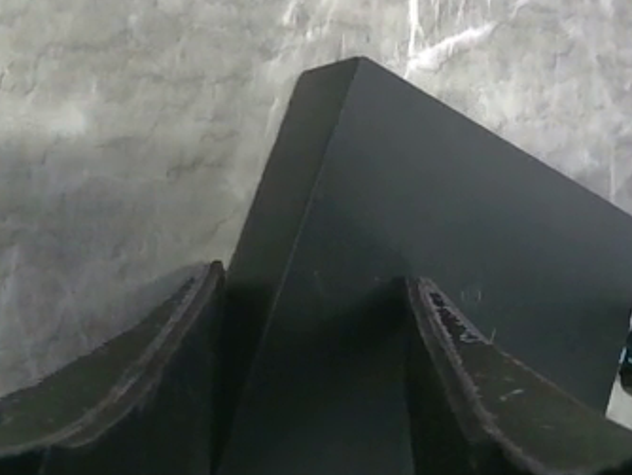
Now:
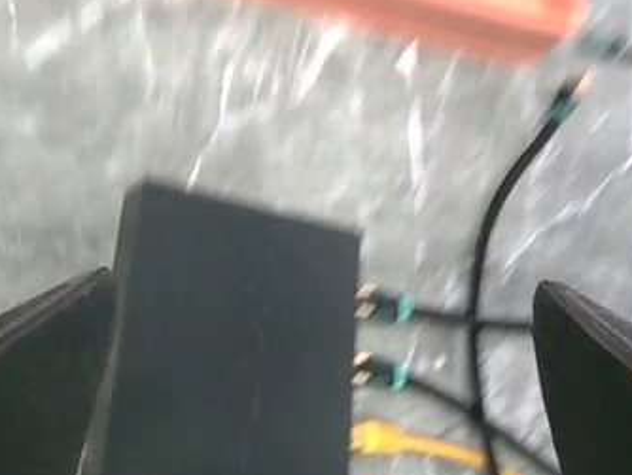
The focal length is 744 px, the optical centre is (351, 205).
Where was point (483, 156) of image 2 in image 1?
out of view
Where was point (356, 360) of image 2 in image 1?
hidden
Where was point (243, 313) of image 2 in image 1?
hidden
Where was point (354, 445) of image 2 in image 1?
out of view
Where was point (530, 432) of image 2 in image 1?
out of view
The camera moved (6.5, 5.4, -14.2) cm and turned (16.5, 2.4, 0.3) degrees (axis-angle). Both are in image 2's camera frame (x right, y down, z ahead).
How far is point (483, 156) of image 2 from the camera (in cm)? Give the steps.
Same point in image 1: out of view, so can't triangulate
Depth: about 41.9 cm
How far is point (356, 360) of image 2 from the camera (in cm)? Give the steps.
Same point in image 1: hidden, so can't triangulate
Depth: about 32.2 cm
